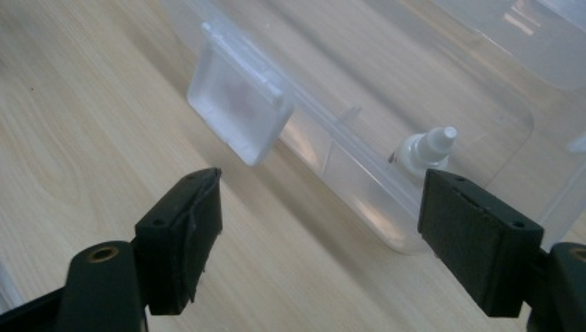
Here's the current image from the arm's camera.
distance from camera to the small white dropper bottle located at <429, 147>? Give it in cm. 16 cm
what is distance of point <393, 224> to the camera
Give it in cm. 23 cm
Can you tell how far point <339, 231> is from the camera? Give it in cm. 22 cm
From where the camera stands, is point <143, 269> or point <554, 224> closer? Point <143, 269>
